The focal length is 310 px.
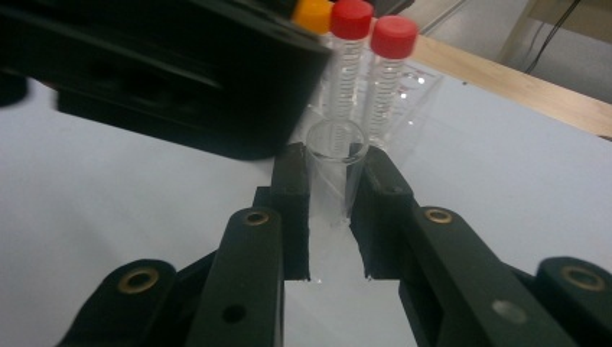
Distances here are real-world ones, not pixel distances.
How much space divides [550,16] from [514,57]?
7.88 inches

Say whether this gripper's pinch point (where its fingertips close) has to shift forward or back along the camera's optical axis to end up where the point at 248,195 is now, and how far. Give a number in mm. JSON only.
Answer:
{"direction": "forward", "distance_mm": 123}

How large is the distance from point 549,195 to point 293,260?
25.2 cm

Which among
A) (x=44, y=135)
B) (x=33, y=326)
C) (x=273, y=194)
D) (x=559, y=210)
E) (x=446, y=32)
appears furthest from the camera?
(x=446, y=32)

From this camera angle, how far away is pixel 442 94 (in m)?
0.32

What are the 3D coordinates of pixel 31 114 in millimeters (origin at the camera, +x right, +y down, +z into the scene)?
(-248, -53, 281)

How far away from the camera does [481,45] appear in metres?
1.72

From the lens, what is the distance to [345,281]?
198 millimetres

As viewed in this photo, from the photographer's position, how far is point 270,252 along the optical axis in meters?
0.06

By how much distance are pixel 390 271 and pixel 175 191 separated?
0.637 ft

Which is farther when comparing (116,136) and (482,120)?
(482,120)

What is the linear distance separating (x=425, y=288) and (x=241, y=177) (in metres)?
0.19

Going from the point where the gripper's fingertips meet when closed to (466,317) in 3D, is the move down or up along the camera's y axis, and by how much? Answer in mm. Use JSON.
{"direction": "down", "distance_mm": 16}

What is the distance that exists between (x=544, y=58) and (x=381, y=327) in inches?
80.30

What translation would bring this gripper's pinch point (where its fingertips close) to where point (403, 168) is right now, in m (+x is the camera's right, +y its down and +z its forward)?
(0.071, -0.011, 0.143)

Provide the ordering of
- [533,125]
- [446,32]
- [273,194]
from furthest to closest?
[446,32] > [533,125] > [273,194]

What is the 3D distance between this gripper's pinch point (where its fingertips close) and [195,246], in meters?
0.13

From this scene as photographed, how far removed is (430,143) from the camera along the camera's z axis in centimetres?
27.4

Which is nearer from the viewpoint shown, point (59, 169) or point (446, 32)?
point (59, 169)

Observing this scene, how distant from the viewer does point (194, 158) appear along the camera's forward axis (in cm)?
25.6

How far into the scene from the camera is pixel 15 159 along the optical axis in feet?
0.82

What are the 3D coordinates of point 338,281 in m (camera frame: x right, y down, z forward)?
(0.021, 0.068, 0.197)

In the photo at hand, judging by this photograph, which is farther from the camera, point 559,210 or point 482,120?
point 482,120

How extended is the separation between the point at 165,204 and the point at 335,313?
0.14 m

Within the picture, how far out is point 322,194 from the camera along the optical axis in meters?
0.09

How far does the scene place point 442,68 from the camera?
1.258ft

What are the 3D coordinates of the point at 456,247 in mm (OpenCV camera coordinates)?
(30, 15, 62)
